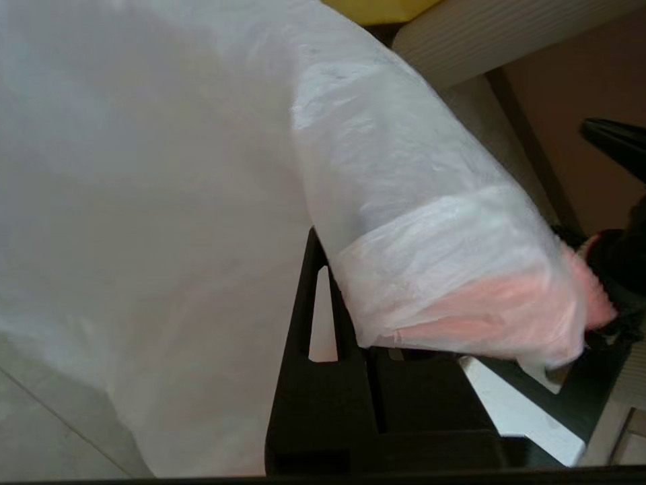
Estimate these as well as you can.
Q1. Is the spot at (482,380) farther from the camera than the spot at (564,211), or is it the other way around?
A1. The spot at (564,211).

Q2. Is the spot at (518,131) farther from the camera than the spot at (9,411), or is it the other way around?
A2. The spot at (518,131).

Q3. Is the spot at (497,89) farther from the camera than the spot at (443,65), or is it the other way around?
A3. The spot at (497,89).

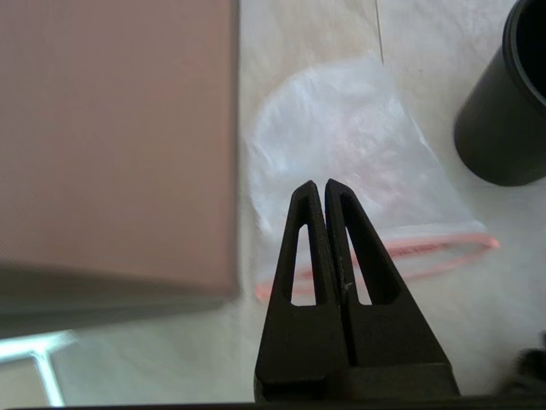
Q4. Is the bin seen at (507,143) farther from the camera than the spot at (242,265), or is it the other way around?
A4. The spot at (242,265).

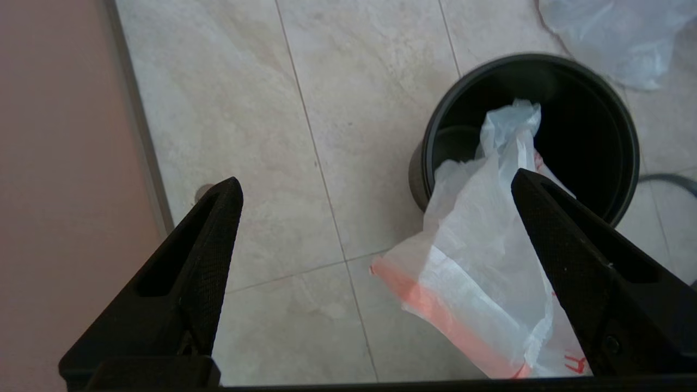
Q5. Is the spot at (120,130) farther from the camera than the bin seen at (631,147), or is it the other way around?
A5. The spot at (120,130).

